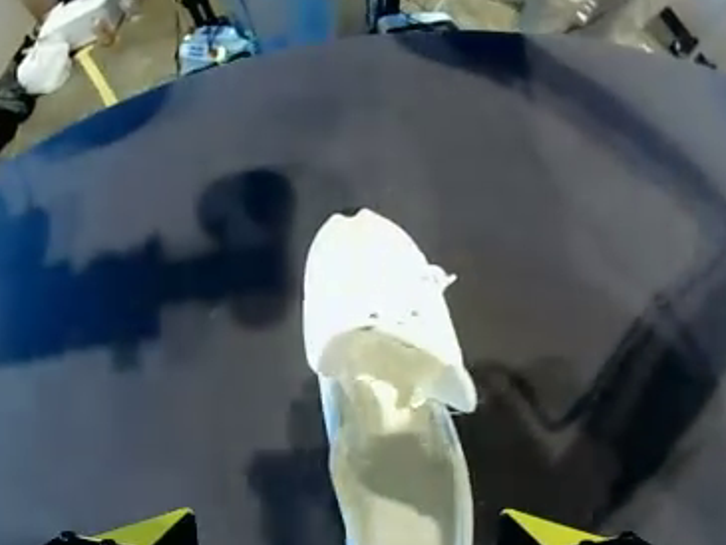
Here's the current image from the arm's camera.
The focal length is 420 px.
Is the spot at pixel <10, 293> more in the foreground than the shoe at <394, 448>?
no
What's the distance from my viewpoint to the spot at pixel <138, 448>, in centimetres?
It's 30.5 centimetres away.
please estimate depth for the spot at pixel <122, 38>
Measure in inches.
Depth: 65.8 inches.
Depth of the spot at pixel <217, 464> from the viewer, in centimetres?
The depth is 30.0 centimetres.
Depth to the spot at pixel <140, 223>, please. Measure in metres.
Its depth is about 0.375 metres.
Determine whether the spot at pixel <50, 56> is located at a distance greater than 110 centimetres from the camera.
yes
